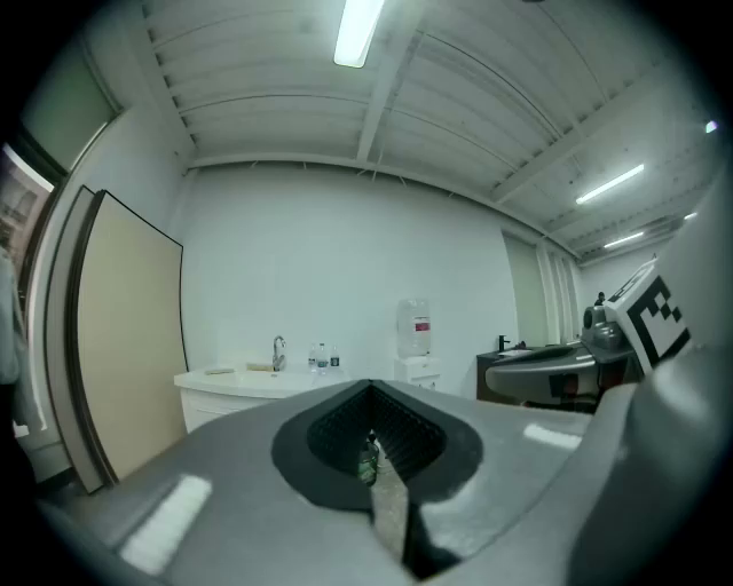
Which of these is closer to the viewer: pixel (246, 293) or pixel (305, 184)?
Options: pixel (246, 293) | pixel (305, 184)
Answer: pixel (246, 293)
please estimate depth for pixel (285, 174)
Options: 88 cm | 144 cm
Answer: 144 cm
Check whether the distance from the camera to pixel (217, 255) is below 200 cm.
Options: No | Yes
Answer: Yes
